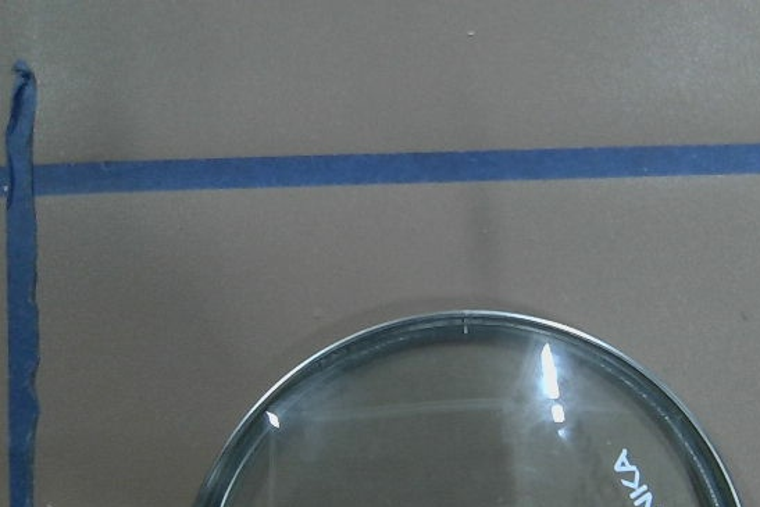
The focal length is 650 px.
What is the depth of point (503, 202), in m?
0.207
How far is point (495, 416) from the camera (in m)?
0.202
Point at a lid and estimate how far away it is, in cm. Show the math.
Pixel: (434, 431)
Edges: (202, 488), (731, 488)
Apparent size = 731 - 202 = 529 px
True size ≈ 16.5 cm
Depth = focal length × true size / apparent size = 650 × 16.5 / 529 = 20.3 cm
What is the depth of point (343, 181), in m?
0.205
